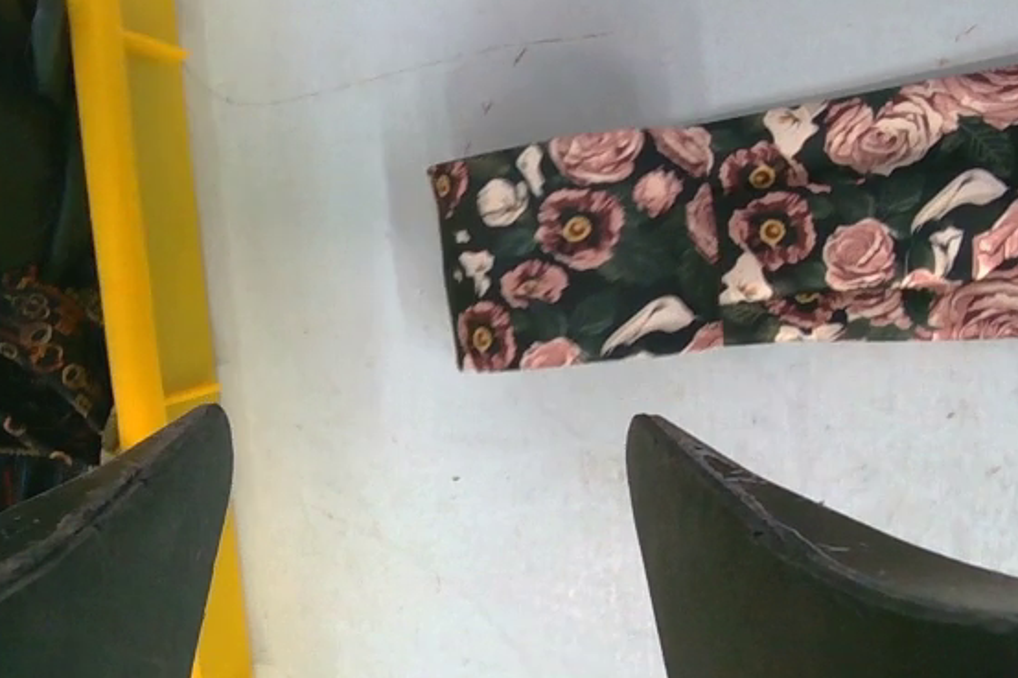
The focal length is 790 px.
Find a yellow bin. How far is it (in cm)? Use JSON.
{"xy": [133, 163], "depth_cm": 25.4}
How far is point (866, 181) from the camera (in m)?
0.223
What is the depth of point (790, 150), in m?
0.235
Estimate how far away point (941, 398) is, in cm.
23.3
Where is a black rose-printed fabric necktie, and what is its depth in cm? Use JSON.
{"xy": [919, 210], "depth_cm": 21.7}
